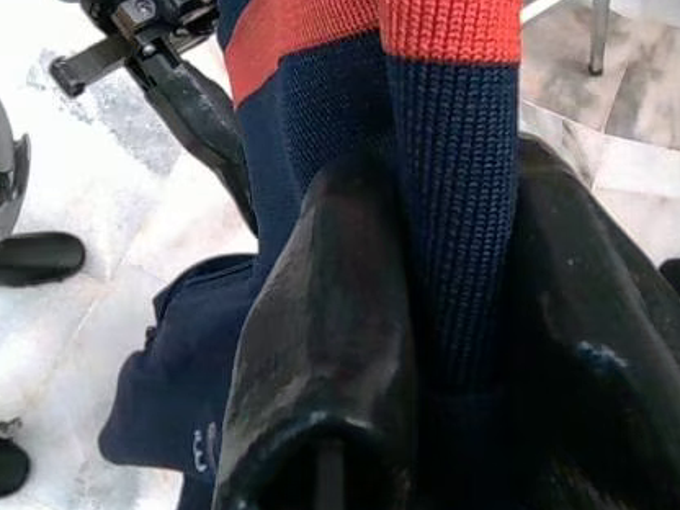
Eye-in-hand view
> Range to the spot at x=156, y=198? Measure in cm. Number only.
96.3
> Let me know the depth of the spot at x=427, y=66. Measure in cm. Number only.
6.1
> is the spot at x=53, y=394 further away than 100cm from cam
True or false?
false
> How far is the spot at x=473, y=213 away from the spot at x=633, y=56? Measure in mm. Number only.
1408
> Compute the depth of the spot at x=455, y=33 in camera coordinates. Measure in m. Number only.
0.060
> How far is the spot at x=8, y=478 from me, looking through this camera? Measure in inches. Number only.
31.9
